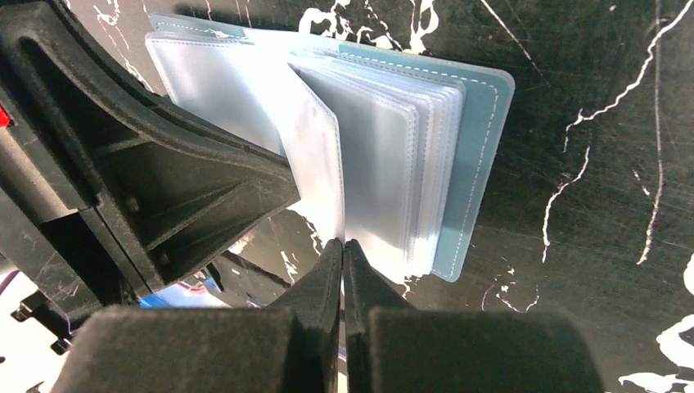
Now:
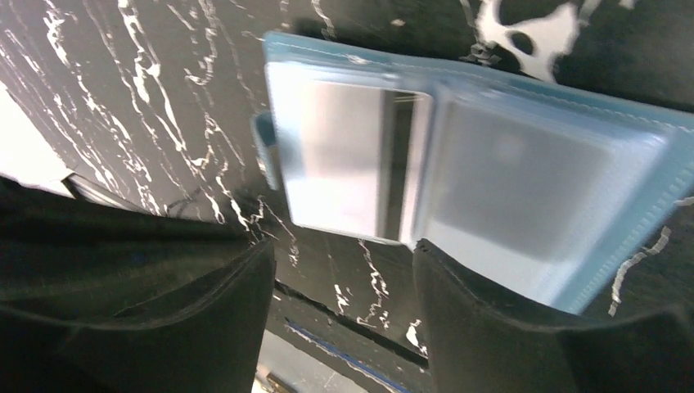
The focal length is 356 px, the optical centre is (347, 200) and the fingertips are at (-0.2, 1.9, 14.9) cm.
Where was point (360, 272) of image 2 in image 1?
[300, 234]
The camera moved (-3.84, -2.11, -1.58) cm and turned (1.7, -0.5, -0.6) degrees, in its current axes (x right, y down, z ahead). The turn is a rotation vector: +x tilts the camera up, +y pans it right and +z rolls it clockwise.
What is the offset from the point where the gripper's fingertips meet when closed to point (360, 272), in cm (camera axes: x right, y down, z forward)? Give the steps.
In image 1: (300, 234)
Lens distortion: small
Without the rotation = (300, 234) rotated by (-1.7, 0.5, 0.6) degrees = (303, 244)
Shift in x = 303 - 360 = -57 px
Pixels from centre = 303 - 347 = -44 px
Depth = (focal length * move right - pixels from centre * move ahead) / shift = (356 * (-3.84) - (-44) * (-1.58)) / (-57) = (-1367.04 - 69.52) / (-57) = -1436.56 / (-57) = 25.2 cm
Right of the camera = (x - centre x) * depth / focal length = (360 - 347) * 25.2 / 356 = 0.9 cm
Down from the camera = (y - centre y) * depth / focal length = (272 - 200) * 25.2 / 356 = 5.1 cm
Offset = (right, down, depth) - fingertips = (0.9, 5.1, 25.2) - (-0.2, 1.9, 14.9) = (1.1, 3.2, 10.3) cm
Is that point where the fingertips would close? no
